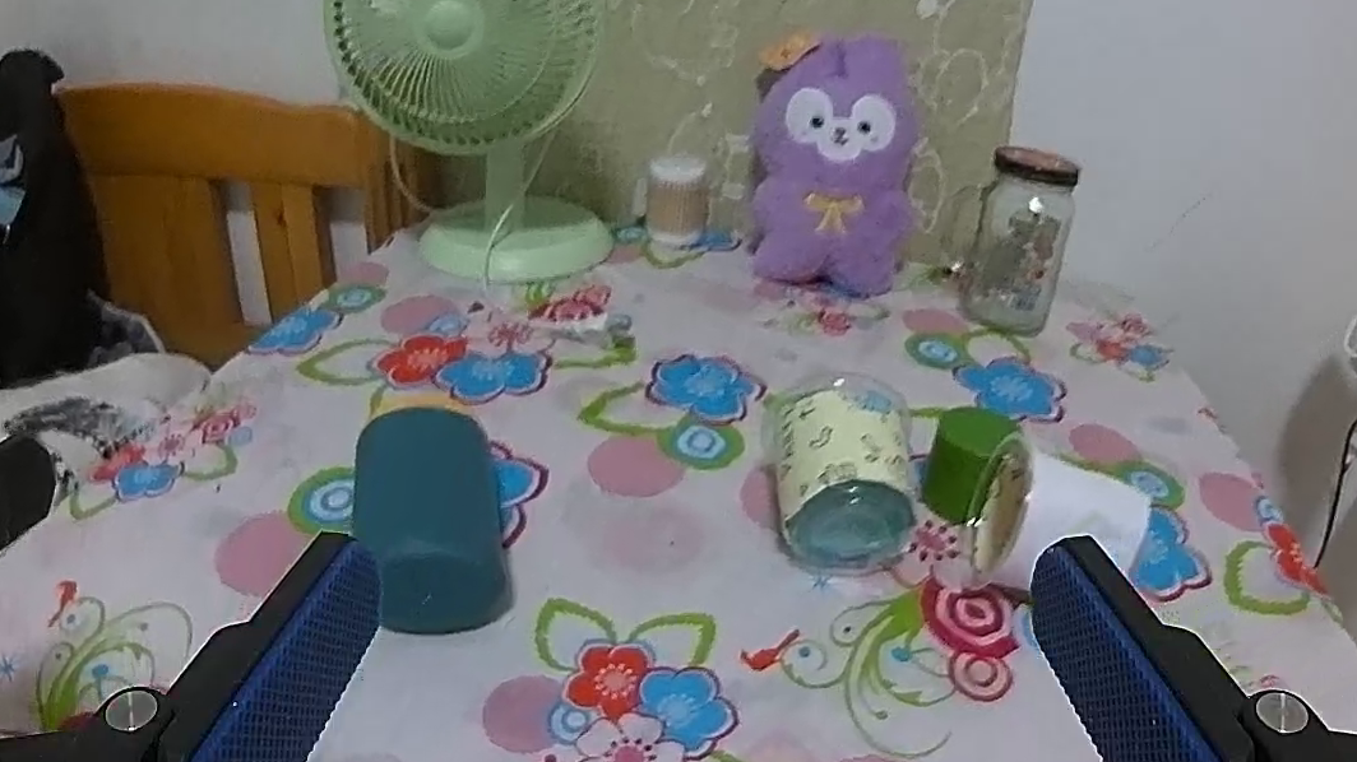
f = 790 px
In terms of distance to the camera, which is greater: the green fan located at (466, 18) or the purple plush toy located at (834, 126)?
The purple plush toy.
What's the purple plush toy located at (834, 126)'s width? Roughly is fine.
12 cm.
